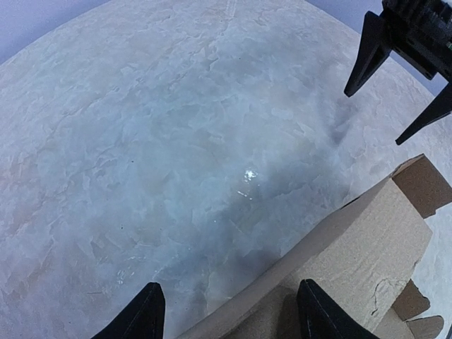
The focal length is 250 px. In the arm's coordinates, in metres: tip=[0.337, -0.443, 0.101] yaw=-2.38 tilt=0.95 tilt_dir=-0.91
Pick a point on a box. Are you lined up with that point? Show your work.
Box: at (363, 252)
Where the gripper would land if lowered straight down: (214, 292)
Offset right in the image ~ 0.065 m
Offset up in the image ~ 0.013 m
Image right, in the arm's axes = (cos(yaw), sin(yaw)) = (cos(-2.38), sin(-2.38)) = (-0.724, -0.690)
Image up, in the arm's axes = (-sin(yaw), cos(yaw)) = (0.690, -0.724)
Move = offset right * image right + offset up * image up = 0.065 * (-0.724, -0.690) + 0.013 * (0.690, -0.724) = (-0.038, -0.054) m
Goal = tip + move = (0.337, -0.443) + (-0.038, -0.054) = (0.299, -0.497) m
Distance to move = sqrt((-0.038)**2 + (-0.054)**2) = 0.066 m
Lined up (within 0.02 m)? 0.066 >= 0.02, so no
